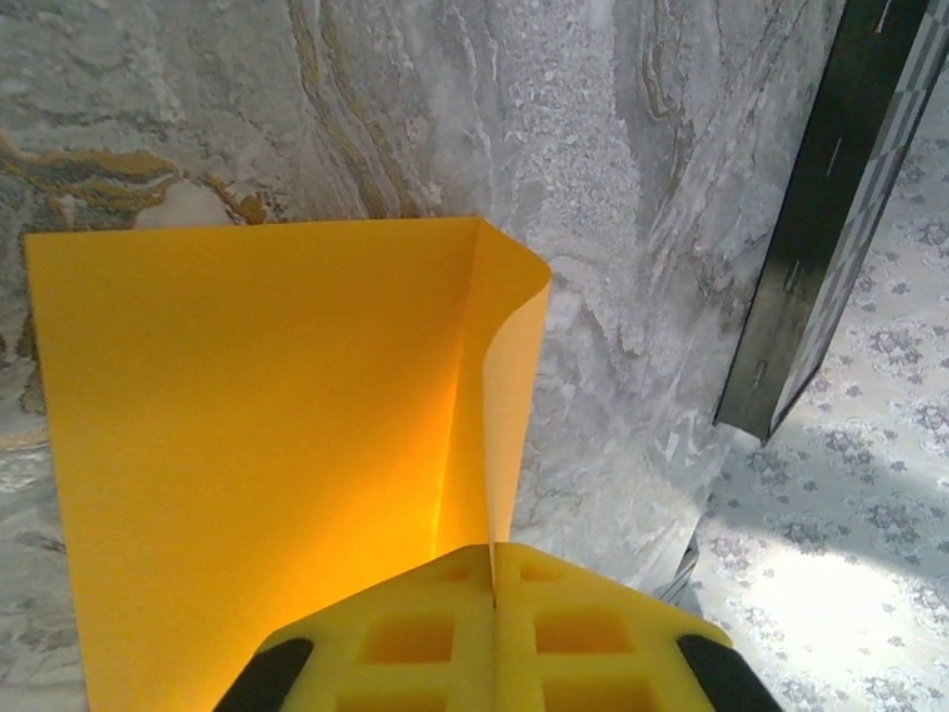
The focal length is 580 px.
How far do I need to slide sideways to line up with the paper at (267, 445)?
left 4.6 cm

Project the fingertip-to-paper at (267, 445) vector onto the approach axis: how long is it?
around 3.2 cm

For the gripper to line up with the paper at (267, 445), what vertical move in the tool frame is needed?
up 0.3 cm

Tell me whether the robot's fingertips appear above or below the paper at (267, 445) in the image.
below

